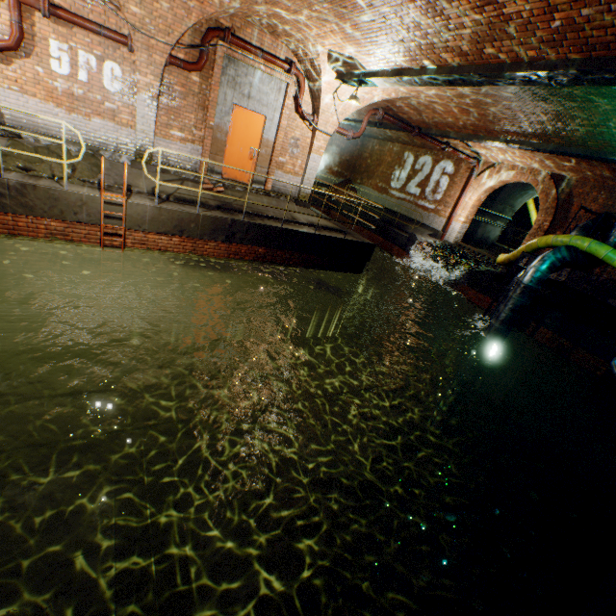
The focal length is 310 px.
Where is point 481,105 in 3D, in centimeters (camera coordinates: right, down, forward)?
(485, -566, 860)

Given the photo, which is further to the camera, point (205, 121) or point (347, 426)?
point (347, 426)

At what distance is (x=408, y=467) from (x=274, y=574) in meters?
5.20

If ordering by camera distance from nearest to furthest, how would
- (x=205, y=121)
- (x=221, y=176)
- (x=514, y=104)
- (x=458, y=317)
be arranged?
1. (x=514, y=104)
2. (x=205, y=121)
3. (x=221, y=176)
4. (x=458, y=317)

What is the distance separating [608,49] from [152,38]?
29.1 feet

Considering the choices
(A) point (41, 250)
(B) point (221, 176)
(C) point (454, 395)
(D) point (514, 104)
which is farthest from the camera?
(C) point (454, 395)

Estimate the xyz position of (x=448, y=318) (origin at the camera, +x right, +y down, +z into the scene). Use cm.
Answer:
(647, 47, 1423)

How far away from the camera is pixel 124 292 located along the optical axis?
8344 mm

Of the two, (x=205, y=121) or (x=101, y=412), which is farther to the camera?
(x=205, y=121)

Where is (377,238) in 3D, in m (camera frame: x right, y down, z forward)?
(4.08, -4.08, 18.02)

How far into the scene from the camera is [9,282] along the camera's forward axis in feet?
23.1

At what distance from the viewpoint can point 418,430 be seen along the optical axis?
11.3 metres

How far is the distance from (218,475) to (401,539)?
15.6ft

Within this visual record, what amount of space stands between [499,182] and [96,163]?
53.6 ft

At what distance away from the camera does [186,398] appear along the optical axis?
905 cm

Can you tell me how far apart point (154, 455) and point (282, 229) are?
22.9ft

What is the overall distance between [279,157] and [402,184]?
11462 mm

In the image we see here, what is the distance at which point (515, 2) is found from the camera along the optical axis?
4.05 m

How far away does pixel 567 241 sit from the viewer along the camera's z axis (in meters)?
9.62

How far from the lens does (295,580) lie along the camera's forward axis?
619cm

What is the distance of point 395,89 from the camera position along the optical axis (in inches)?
371

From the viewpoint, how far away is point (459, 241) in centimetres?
1684
